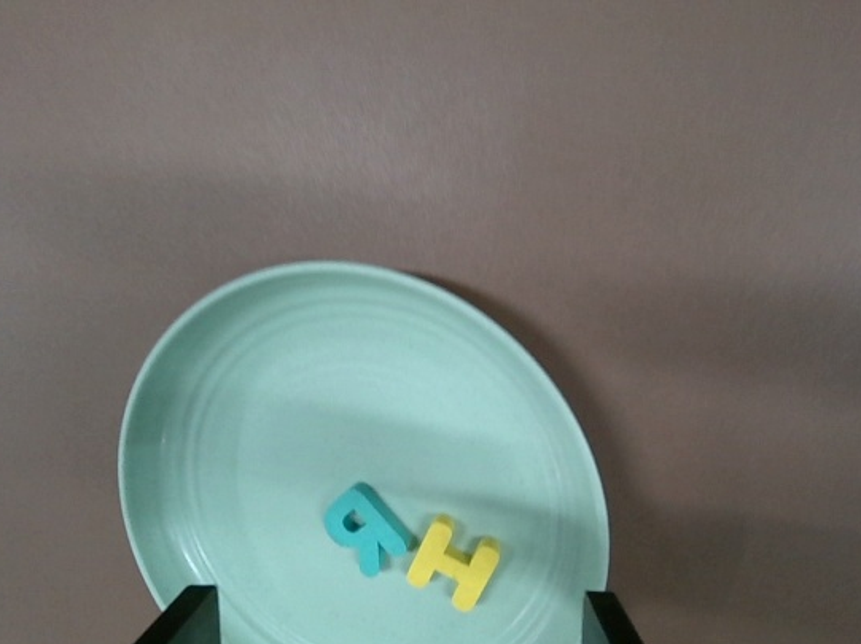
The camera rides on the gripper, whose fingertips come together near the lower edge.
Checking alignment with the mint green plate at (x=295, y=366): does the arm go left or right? left
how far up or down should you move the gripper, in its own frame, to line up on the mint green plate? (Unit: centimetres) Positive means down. -6.3
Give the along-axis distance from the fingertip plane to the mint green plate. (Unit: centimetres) 9.1
